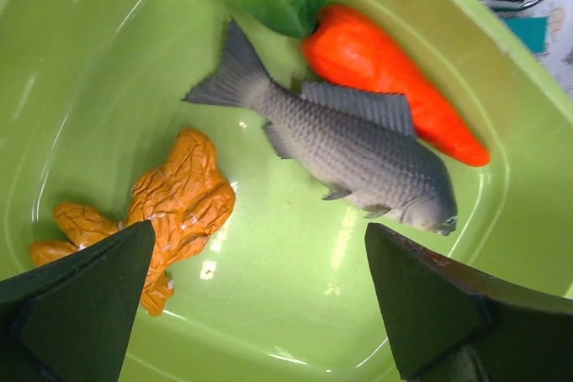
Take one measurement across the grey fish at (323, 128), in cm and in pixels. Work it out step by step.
True size: about 17.5 cm
Endpoints: (206, 77), (451, 185)
Apparent size = sqrt((451 - 206)^2 + (185 - 77)^2) = 268 px
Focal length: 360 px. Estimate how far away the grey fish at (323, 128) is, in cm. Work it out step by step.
Distance from the camera = focal length * true size / apparent size = 360 * 17.5 / 268 = 23.5 cm
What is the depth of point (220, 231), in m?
0.256
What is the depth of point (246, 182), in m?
0.250
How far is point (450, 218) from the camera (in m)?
0.248
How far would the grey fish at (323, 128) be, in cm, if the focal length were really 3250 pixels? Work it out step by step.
Distance from the camera = focal length * true size / apparent size = 3250 * 17.5 / 268 = 212.2 cm
